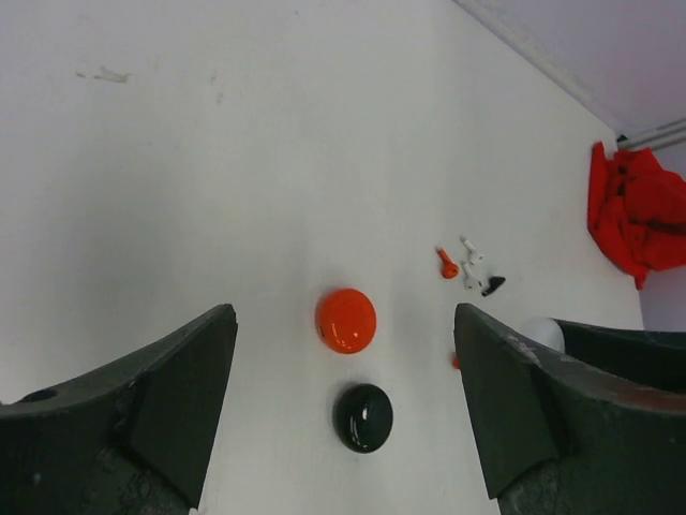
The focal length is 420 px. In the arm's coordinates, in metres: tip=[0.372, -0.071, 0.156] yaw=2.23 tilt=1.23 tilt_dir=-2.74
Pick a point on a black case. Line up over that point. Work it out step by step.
Black case: at (363, 418)
Spot straight below the gripper: (208, 337)
Gap right in the image: about 0.112 m
Gap up in the image: about -0.054 m
Image right, in the arm's axes = (cos(yaw), sin(yaw)) = (cos(2.23), sin(2.23)) = (-0.612, 0.790)
Image up, in the arm's axes = (-sin(yaw), cos(yaw)) = (-0.790, -0.612)
Move = gap right * image right + gap up * image up = 0.112 * (-0.612, 0.790) + (-0.054) * (-0.790, -0.612) = (-0.026, 0.122) m
Goal = tip + move = (0.372, -0.071) + (-0.026, 0.122) = (0.346, 0.051) m
Length of the move = sqrt((-0.026)^2 + 0.122^2) = 0.125 m
Lined up before moving (within 0.02 m)? 0.125 >= 0.02, so no
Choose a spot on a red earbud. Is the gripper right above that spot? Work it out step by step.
Red earbud: at (447, 264)
Spot straight below the gripper: (208, 337)
Gap right in the image: about 0.227 m
Gap up in the image: about 0.079 m
Image right, in the arm's axes = (cos(yaw), sin(yaw)) = (cos(2.23), sin(2.23)) = (-0.612, 0.790)
Image up, in the arm's axes = (-sin(yaw), cos(yaw)) = (-0.790, -0.612)
Move = gap right * image right + gap up * image up = 0.227 * (-0.612, 0.790) + 0.079 * (-0.790, -0.612) = (-0.201, 0.131) m
Goal = tip + move = (0.372, -0.071) + (-0.201, 0.131) = (0.171, 0.060) m
Length of the move = sqrt((-0.201)^2 + 0.131^2) = 0.240 m
Lined up (within 0.02 m)? 0.240 >= 0.02, so no
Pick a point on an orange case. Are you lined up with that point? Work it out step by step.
Orange case: at (344, 321)
Spot straight below the gripper: (208, 337)
Gap right in the image: about 0.094 m
Gap up in the image: about 0.015 m
Image right, in the arm's axes = (cos(yaw), sin(yaw)) = (cos(2.23), sin(2.23)) = (-0.612, 0.790)
Image up, in the arm's axes = (-sin(yaw), cos(yaw)) = (-0.790, -0.612)
Move = gap right * image right + gap up * image up = 0.094 * (-0.612, 0.790) + 0.015 * (-0.790, -0.612) = (-0.069, 0.065) m
Goal = tip + move = (0.372, -0.071) + (-0.069, 0.065) = (0.303, -0.006) m
Length of the move = sqrt((-0.069)^2 + 0.065^2) = 0.095 m
Lined up (within 0.02 m)? 0.095 >= 0.02, so no
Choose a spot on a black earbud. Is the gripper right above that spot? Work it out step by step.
Black earbud: at (492, 285)
Spot straight below the gripper: (208, 337)
Gap right in the image: about 0.303 m
Gap up in the image: about 0.068 m
Image right, in the arm's axes = (cos(yaw), sin(yaw)) = (cos(2.23), sin(2.23)) = (-0.612, 0.790)
Image up, in the arm's axes = (-sin(yaw), cos(yaw)) = (-0.790, -0.612)
Move = gap right * image right + gap up * image up = 0.303 * (-0.612, 0.790) + 0.068 * (-0.790, -0.612) = (-0.239, 0.198) m
Goal = tip + move = (0.372, -0.071) + (-0.239, 0.198) = (0.133, 0.127) m
Length of the move = sqrt((-0.239)^2 + 0.198^2) = 0.310 m
Lined up (within 0.02 m)? 0.310 >= 0.02, so no
